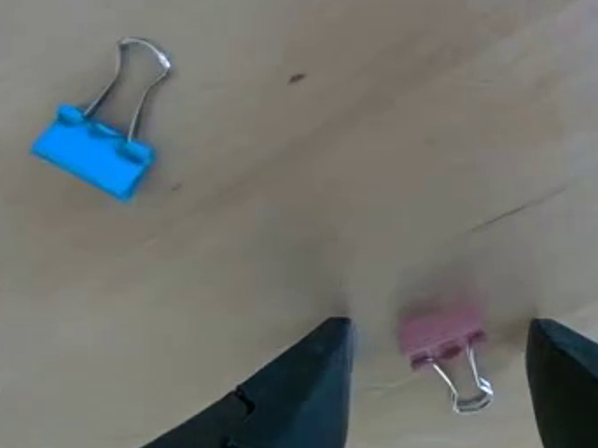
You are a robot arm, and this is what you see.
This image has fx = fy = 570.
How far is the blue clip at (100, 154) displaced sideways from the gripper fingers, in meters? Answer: 0.052 to the left
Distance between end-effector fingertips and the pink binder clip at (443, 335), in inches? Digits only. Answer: 0.3
